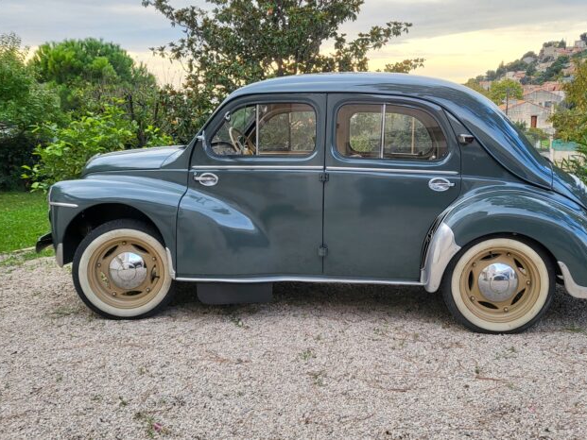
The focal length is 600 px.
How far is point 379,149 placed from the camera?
4.50m

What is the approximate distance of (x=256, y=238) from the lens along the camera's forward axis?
15.0 ft

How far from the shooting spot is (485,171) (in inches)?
172

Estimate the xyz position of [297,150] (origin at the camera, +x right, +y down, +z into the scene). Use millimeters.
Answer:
(31, -536, 4611)

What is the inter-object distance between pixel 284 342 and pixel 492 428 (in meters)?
1.62

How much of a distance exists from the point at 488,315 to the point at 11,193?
1581 cm

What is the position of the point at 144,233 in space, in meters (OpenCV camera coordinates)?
(-1.15, 0.11, 4.67)

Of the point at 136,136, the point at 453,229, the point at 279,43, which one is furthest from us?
the point at 279,43

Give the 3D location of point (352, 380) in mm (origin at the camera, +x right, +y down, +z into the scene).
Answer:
(358, 977, 3630)

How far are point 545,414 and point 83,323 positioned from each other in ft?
11.2

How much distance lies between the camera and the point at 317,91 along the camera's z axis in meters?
4.54

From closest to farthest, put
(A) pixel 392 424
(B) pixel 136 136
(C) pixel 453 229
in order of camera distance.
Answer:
(A) pixel 392 424 → (C) pixel 453 229 → (B) pixel 136 136

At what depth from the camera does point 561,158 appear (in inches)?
345

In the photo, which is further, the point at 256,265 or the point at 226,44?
the point at 226,44

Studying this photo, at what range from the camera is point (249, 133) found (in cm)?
473

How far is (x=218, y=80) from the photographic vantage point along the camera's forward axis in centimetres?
1258

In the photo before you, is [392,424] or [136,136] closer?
[392,424]

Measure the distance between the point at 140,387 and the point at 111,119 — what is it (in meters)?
7.01

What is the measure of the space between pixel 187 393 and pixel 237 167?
5.95 ft

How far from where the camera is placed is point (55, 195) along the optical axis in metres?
4.84

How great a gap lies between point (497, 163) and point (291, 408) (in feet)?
7.74

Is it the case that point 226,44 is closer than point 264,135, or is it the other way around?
point 264,135

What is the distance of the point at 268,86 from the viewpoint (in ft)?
15.3
